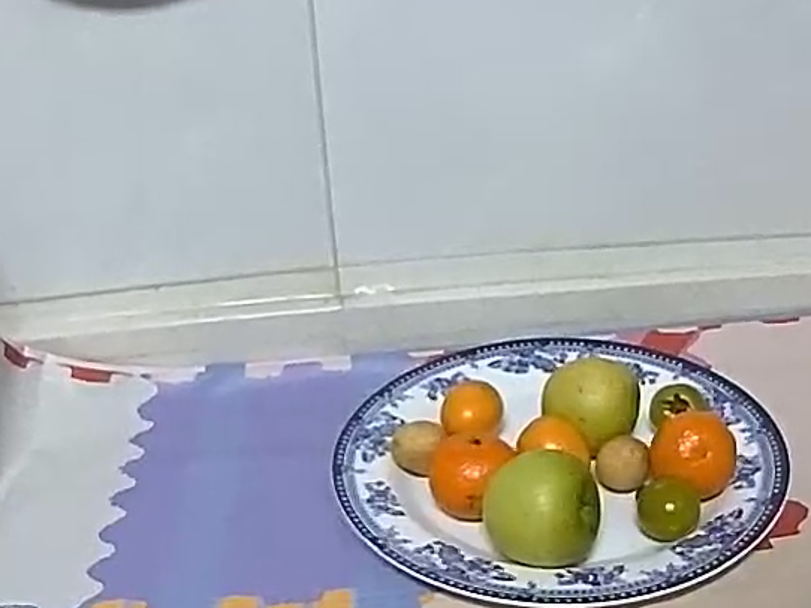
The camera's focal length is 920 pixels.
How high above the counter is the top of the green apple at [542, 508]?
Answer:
4.8 cm
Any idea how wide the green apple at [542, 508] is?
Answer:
4.8 cm
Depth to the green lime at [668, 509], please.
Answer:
38.4 cm
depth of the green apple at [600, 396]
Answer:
43.3 cm
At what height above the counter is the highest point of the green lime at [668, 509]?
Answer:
2.3 cm
